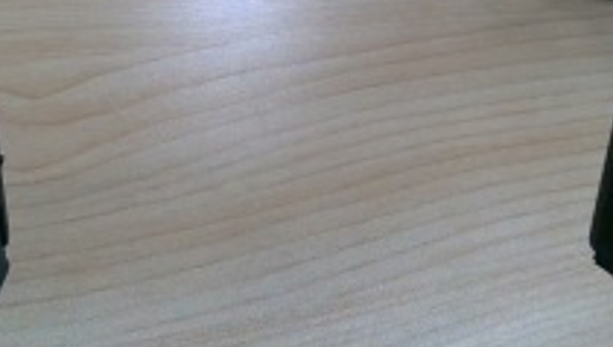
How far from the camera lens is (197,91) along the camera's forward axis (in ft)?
0.561

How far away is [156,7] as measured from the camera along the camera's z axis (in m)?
0.192

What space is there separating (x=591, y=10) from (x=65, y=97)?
182mm

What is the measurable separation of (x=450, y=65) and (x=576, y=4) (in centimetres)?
6.8

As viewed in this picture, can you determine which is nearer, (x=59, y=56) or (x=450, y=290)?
(x=450, y=290)

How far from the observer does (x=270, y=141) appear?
0.164m

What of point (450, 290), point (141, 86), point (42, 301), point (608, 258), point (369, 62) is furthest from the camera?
point (369, 62)

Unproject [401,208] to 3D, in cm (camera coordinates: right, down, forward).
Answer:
(2.2, 0.8, 15.8)

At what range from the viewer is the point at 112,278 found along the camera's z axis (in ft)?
0.430

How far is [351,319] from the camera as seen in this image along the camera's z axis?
136mm

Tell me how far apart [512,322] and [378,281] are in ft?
0.095

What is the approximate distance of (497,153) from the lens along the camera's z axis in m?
0.176

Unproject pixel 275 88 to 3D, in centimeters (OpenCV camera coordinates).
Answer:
(-0.9, -2.4, 17.7)

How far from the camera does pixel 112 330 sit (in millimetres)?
124

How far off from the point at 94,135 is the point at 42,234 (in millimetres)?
31

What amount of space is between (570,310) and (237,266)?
0.073m

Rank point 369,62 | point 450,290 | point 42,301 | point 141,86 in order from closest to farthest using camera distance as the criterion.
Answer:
1. point 42,301
2. point 450,290
3. point 141,86
4. point 369,62

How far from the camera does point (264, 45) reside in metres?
0.189

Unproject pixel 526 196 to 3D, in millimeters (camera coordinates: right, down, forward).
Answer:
(55, 5, 167)

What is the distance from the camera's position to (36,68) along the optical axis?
16.6cm

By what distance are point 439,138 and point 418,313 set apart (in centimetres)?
5.4

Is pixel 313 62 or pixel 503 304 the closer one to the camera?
pixel 503 304

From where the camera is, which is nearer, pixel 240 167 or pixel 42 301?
pixel 42 301
